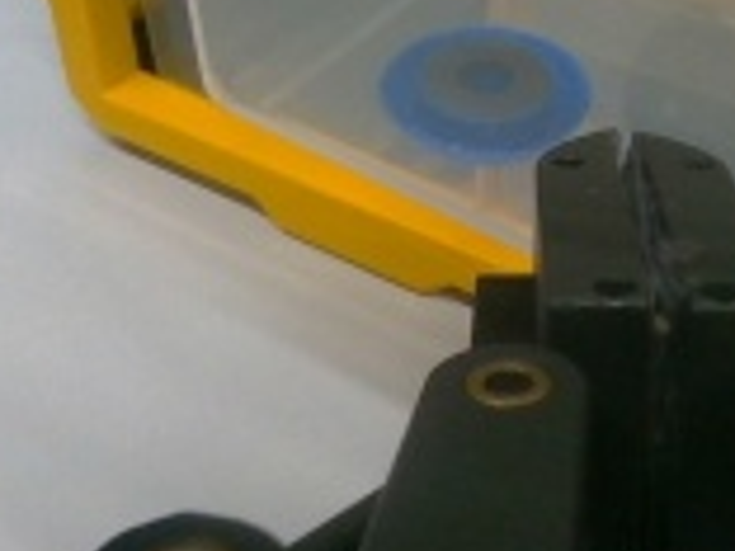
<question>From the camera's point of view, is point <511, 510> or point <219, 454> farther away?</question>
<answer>It would be point <219, 454>.</answer>
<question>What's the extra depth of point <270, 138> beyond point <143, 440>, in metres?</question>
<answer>Point <270, 138> is farther by 0.041 metres.</answer>
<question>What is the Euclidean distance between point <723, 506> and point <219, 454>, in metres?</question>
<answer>Just about 0.179 metres.</answer>
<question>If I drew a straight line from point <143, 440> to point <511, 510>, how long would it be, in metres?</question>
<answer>Estimated: 0.201 metres.</answer>
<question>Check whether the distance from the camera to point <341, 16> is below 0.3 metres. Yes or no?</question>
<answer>Yes</answer>
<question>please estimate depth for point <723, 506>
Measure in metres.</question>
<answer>Depth: 0.083 metres.</answer>
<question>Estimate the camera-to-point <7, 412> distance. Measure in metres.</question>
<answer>The camera is 0.260 metres from point <7, 412>.</answer>
